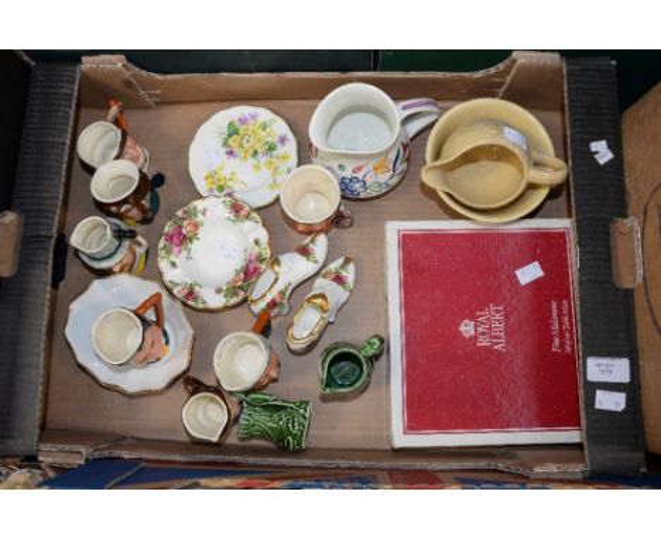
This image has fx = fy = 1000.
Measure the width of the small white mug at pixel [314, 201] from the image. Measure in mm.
79 mm.

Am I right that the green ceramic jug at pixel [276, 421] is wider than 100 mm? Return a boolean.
False

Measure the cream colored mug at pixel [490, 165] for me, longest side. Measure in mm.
146 mm.

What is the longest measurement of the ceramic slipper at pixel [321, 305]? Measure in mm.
117 mm.

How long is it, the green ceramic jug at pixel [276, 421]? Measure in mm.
85 mm.

